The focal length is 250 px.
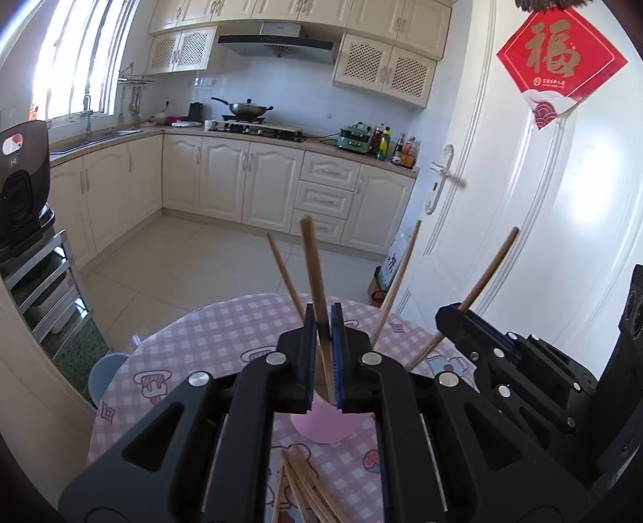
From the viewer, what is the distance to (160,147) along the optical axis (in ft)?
5.10

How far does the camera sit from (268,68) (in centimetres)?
173.3

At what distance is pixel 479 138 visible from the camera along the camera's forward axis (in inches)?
21.73

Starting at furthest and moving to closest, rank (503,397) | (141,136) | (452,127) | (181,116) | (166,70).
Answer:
(181,116), (166,70), (141,136), (452,127), (503,397)

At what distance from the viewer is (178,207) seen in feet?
6.12

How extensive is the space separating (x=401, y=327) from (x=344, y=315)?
4.10 inches

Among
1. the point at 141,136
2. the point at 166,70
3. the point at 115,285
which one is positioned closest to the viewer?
the point at 115,285

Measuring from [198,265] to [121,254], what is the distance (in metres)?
0.62

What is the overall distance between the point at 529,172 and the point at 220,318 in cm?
65.4

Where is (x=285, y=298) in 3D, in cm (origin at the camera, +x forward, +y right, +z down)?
(41.2, -6.5, 8.6)

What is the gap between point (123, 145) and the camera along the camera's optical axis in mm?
1130

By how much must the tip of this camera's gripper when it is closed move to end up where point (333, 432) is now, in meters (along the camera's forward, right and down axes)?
(0.062, 0.009, 0.144)

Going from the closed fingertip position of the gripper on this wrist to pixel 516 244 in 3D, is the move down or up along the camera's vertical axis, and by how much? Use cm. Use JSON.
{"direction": "up", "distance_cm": 4.2}

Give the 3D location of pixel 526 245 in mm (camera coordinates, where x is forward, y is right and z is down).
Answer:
(395, 426, -5)

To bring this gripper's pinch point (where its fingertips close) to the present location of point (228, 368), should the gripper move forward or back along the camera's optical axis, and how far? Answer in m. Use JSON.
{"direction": "forward", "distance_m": 0.141}

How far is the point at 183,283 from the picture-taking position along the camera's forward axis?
1298 millimetres

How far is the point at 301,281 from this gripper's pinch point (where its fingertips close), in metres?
1.45

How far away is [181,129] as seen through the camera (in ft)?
5.15

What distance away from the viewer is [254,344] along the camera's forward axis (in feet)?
1.03

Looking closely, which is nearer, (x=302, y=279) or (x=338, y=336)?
(x=338, y=336)

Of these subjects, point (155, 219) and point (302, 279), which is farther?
point (155, 219)

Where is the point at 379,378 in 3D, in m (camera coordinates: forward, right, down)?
(0.069, 0.017, 0.041)

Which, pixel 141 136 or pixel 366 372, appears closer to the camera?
pixel 366 372

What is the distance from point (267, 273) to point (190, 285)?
502 mm

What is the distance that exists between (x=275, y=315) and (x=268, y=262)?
1.34 m

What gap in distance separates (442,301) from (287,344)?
0.68m

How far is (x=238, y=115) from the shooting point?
169.3 centimetres
